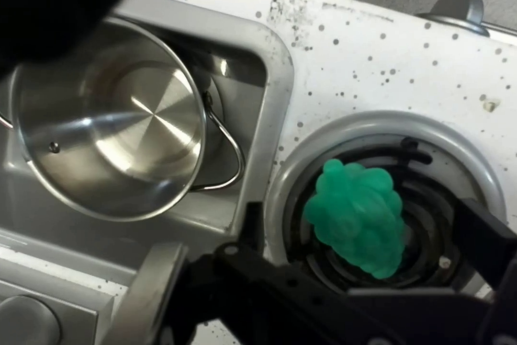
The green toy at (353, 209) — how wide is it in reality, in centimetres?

Approximately 4.5 cm

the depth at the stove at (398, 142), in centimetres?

Approximately 18.8 cm

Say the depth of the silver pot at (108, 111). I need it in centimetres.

Approximately 27.8 cm

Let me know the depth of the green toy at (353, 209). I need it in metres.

Approximately 0.151 m

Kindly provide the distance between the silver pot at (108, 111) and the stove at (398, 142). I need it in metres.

Approximately 0.225 m

